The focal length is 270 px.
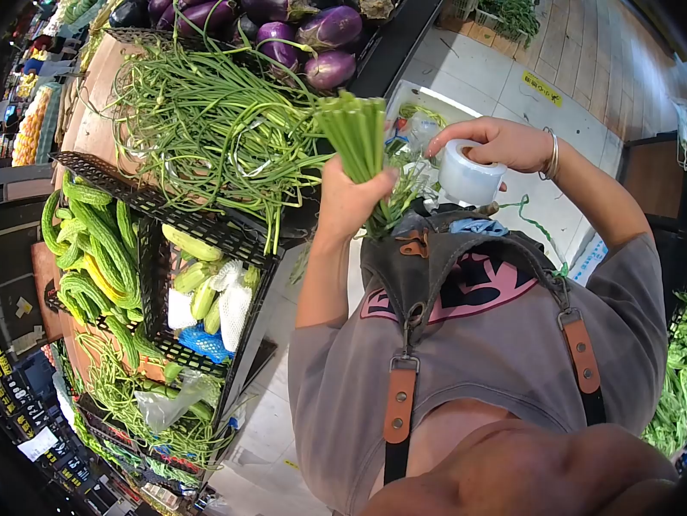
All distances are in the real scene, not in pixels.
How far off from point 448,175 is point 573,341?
0.660 ft

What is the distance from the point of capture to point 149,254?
21.15 inches

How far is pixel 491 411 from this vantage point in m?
0.148

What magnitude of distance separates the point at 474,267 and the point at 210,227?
1.762ft

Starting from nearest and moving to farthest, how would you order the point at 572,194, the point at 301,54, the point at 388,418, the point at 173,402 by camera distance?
1. the point at 388,418
2. the point at 572,194
3. the point at 301,54
4. the point at 173,402

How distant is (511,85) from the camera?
3.592 ft

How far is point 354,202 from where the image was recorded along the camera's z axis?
0.257m

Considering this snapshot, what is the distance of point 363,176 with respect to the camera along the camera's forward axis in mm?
250

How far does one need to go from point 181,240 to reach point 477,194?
566mm

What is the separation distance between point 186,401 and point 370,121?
2.968ft

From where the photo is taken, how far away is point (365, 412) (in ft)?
0.642

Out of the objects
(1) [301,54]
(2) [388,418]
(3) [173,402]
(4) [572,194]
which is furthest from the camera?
(3) [173,402]

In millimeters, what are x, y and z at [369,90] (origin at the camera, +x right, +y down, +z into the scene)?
(113, -704, 952)

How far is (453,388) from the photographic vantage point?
172 mm

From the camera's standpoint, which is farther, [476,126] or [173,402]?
[173,402]

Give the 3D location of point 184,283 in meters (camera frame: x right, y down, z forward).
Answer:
(-0.383, 0.059, 0.554)

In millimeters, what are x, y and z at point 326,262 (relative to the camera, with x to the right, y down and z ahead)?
(-20, 5, 307)

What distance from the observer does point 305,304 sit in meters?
0.355

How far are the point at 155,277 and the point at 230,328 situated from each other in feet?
0.875

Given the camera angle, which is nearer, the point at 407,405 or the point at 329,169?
the point at 407,405

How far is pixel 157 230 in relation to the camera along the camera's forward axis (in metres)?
0.555

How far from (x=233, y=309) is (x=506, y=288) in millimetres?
573

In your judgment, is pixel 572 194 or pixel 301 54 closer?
pixel 572 194
